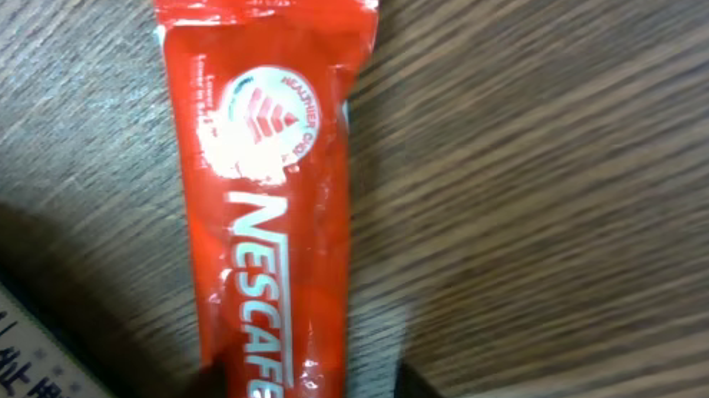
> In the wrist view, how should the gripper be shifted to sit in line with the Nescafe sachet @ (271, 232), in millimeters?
left: 6 mm; up: 37 mm
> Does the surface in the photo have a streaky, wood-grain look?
Yes, it does.
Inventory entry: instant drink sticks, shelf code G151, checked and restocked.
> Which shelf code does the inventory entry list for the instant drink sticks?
G151
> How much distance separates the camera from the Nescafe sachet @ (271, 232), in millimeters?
77 mm
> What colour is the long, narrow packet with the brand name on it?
Red
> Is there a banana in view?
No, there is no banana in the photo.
